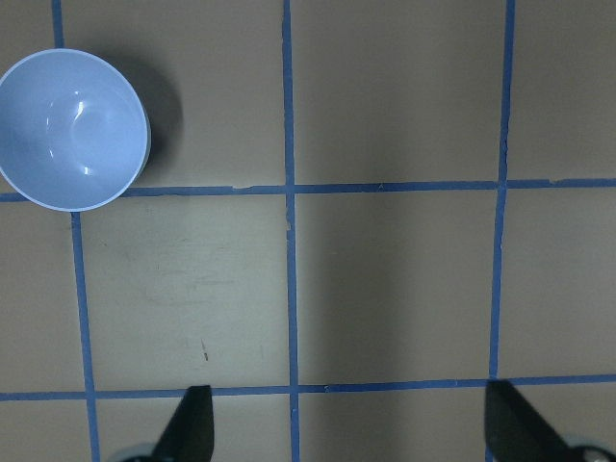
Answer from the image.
Could you tell me how far apart the spot at <116, 314> and the spot at <302, 439> really are? No need to be exact.

approx. 27cm

Roughly how far is the spot at <599, 405> from the spot at <101, 259> in the actual scene? No need to be exact.

approx. 63cm

Taking depth into account, what's the distance between the spot at <558, 315> and the spot at <247, 444>? No need to be exact.

approx. 41cm

Is it the case that the spot at <205, 33> lies farther from the camera than the spot at <558, 315>? Reply YES or NO.

NO

Let me know the depth of the spot at <247, 444>. No need to be exact.

approx. 55cm

From where this photo was taken, how far away is the spot at <101, 259>? No need to be exact.

approx. 51cm

